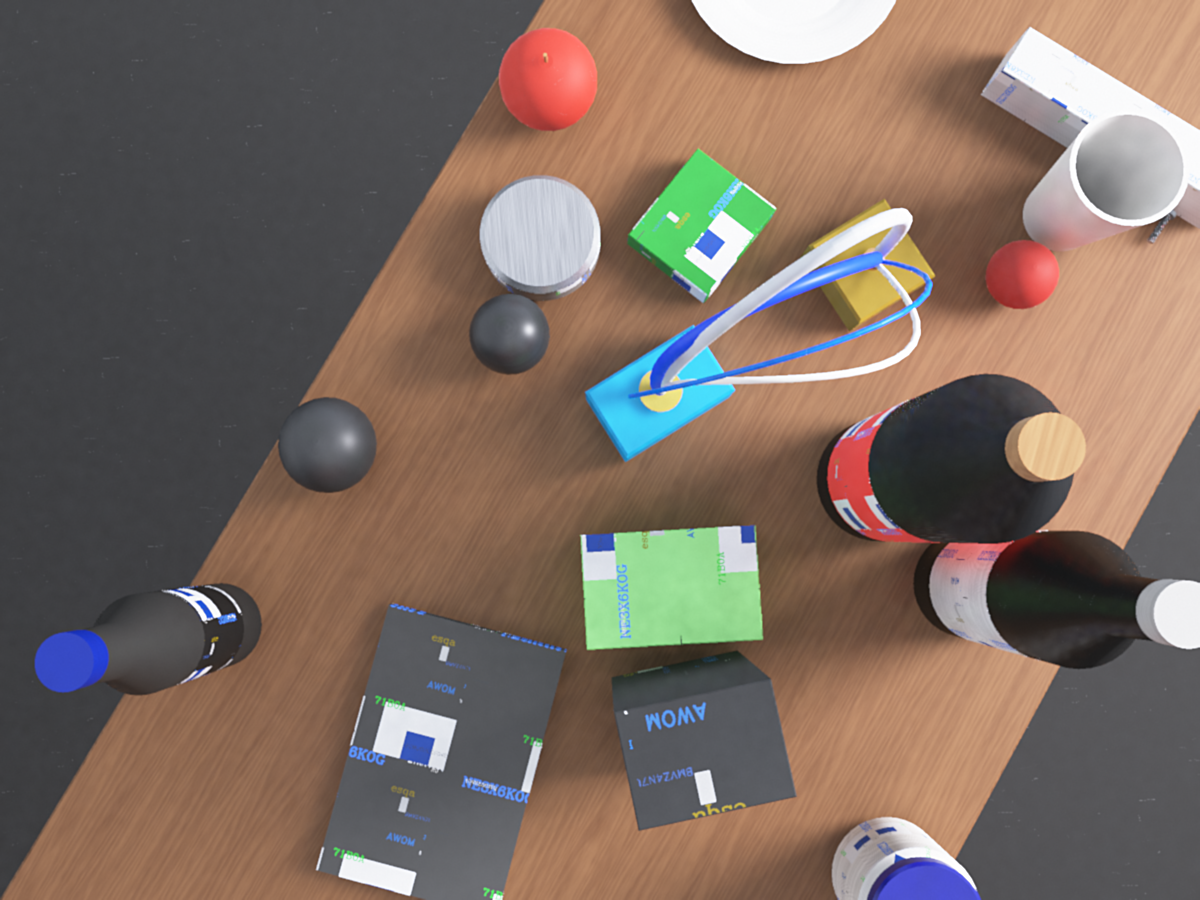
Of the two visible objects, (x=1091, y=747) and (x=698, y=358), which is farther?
(x=1091, y=747)

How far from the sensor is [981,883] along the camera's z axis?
149.9 centimetres

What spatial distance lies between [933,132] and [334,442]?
1.608 feet

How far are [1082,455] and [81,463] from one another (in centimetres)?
140.9

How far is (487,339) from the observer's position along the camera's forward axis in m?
0.756

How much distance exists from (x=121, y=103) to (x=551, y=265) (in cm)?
109.7

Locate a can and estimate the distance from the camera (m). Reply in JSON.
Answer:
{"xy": [540, 237], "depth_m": 0.779}

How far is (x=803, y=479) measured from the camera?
80.1cm

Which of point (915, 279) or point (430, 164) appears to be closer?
point (915, 279)

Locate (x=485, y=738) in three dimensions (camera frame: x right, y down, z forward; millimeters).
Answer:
(-80, 202, 775)

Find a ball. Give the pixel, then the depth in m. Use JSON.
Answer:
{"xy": [1022, 274], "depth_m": 0.765}

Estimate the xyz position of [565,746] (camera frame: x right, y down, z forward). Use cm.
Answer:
(-2.5, 21.1, 78.7)

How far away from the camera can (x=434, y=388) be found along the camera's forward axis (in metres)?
0.806

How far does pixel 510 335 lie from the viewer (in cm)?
75.2

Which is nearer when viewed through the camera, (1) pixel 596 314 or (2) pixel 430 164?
(1) pixel 596 314

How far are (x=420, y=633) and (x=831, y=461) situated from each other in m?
0.311

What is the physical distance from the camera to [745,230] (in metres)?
0.788

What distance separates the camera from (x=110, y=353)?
1.555 metres

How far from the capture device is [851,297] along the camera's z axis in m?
0.775
